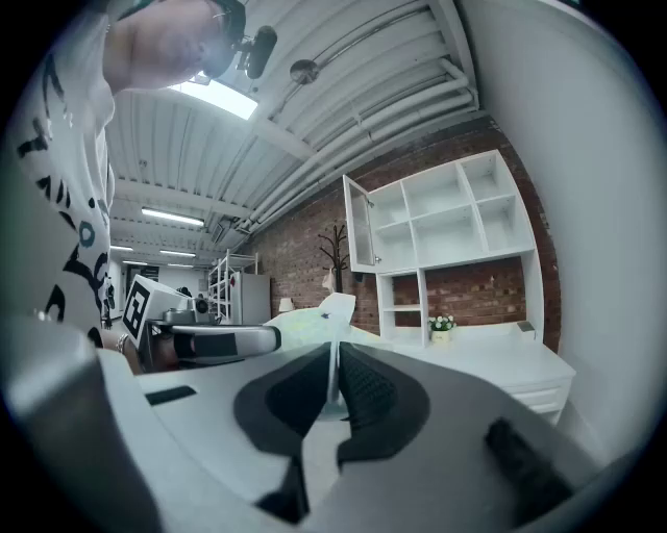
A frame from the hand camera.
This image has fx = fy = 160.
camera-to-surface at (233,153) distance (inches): 63.0
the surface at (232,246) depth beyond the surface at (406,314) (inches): 114.1
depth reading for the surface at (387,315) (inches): 43.4
